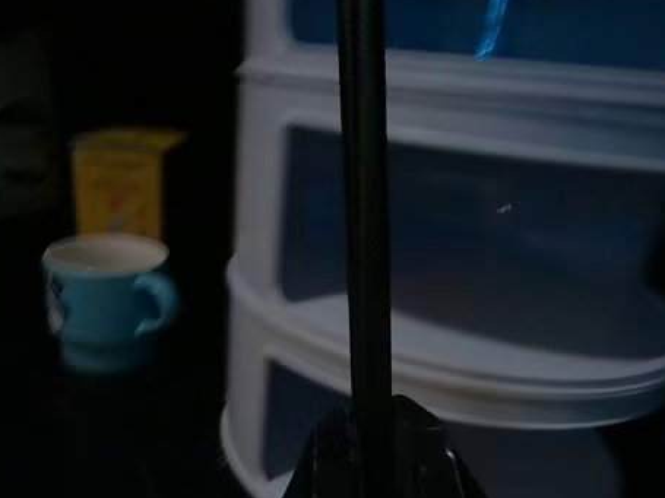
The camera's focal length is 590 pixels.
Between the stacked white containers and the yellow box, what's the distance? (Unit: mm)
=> 333 mm.
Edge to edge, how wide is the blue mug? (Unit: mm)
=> 89 mm.
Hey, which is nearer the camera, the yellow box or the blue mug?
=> The blue mug.
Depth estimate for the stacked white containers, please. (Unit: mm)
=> 256 mm.
